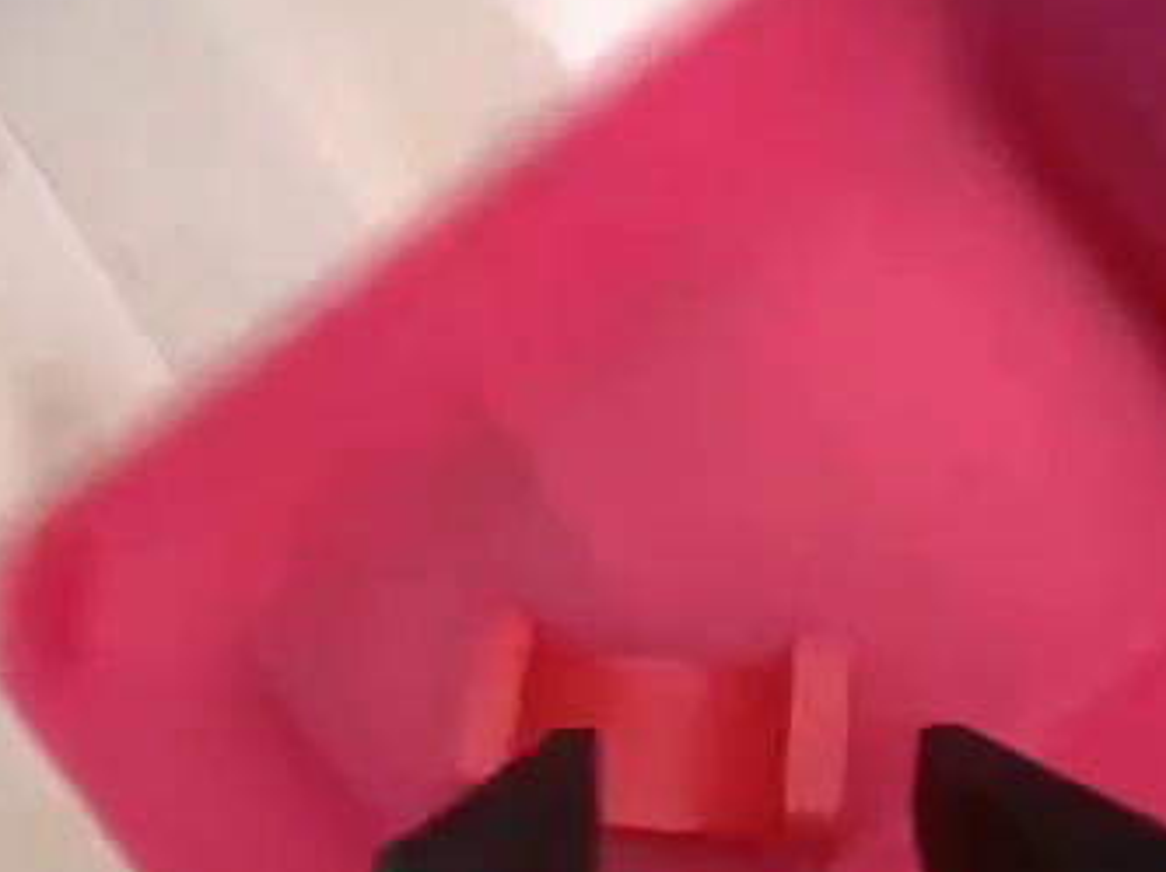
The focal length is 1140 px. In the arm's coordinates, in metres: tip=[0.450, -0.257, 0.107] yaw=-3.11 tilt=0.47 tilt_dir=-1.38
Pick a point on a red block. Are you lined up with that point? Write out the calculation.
Red block: at (660, 740)
Spot straight below the gripper: (759, 743)
Error right in the picture ≈ -0.017 m
Error up in the picture ≈ 0.001 m
Picture right, in the arm's axes = (cos(yaw), sin(yaw)) = (cos(-3.11), sin(-3.11)) = (-1.000, -0.032)
Picture up, in the arm's axes = (-sin(yaw), cos(yaw)) = (0.032, -1.000)
Move = error right * picture right + error up * picture up = -0.017 * (-1.000, -0.032) + 0.001 * (0.032, -1.000) = (0.017, 0.000) m
Target = tip + move = (0.450, -0.257) + (0.017, 0.000) = (0.467, -0.257) m
Distance to move = sqrt(0.017^2 + 0.000^2) = 0.017 m
Lined up (within 0.02 m)? 0.017 < 0.02, so yes
